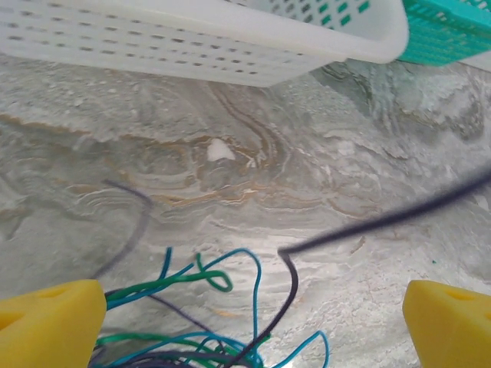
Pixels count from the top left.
(1) Is it true that the part of the white basket at (126, 36) is anywhere but the right half of the image?
Solution: yes
(2) If arms enter from the left and right edges of the photo and the nearer arm always does the grasp, should the right arm take the teal basket at (449, 30)?
Solution: yes
(3) Would you need to subtract from the white basket at (126, 36)'s x-coordinate to reach the centre's x?
Solution: no
